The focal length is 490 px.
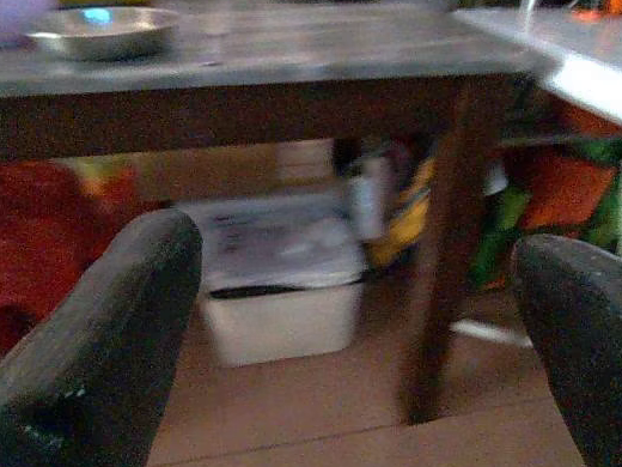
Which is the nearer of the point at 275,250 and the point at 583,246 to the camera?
the point at 583,246

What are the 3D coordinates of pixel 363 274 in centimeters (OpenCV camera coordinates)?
(10.2, 8.1, 96.4)

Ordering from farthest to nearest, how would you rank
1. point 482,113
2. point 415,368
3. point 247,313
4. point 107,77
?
point 247,313 → point 415,368 → point 482,113 → point 107,77

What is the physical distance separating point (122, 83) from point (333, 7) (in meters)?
0.446

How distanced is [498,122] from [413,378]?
19.71 inches

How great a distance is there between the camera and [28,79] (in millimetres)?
463

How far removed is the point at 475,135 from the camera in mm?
587

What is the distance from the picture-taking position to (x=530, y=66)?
532mm

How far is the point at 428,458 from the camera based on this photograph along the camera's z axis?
0.906 meters

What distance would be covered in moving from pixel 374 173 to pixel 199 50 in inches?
22.07

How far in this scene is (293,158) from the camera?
1.084m

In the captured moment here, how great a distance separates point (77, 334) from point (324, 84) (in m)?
0.466

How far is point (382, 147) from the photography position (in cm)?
105.5

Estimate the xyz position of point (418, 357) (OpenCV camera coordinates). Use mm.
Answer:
(185, 214, 846)

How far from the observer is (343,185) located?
1118 mm

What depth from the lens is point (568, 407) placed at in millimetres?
81

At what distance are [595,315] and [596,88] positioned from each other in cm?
54.5

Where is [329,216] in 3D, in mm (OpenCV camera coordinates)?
(41, -39, 1095)

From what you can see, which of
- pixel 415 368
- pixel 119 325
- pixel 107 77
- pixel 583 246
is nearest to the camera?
pixel 119 325

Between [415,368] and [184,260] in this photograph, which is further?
[415,368]

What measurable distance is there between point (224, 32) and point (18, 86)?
0.260 meters

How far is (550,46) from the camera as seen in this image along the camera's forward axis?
1.896ft

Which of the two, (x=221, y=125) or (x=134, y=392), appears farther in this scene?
(x=221, y=125)
